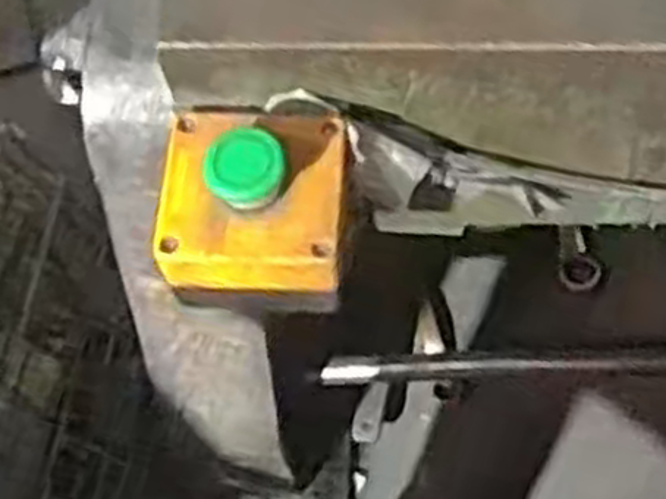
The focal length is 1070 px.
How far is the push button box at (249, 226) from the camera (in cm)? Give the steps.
Edge pixels: (242, 111), (242, 310)
Real size ≈ 8.9 cm
Size in pixels = 310 - 111 = 199 px
Depth = focal length × real size / size in pixels = 1070 × 8.9 / 199 = 47.9 cm
